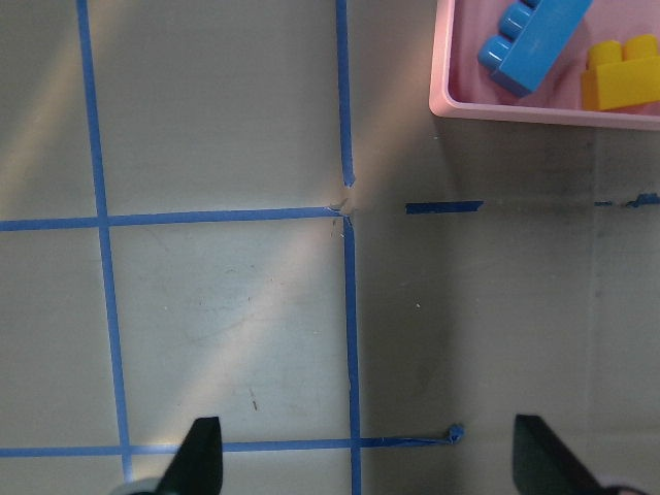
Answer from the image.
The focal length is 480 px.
Aligning with the blue block near column 537, row 28. Lateral correction? Vertical correction? Answer in a sentence.
0.163 metres right and 0.220 metres up should do it.
Along the line the hand is pointing, how far ahead of the fingertips does the blue block near column 537, row 28 lie? Tell me briefly.
Still 0.270 metres.
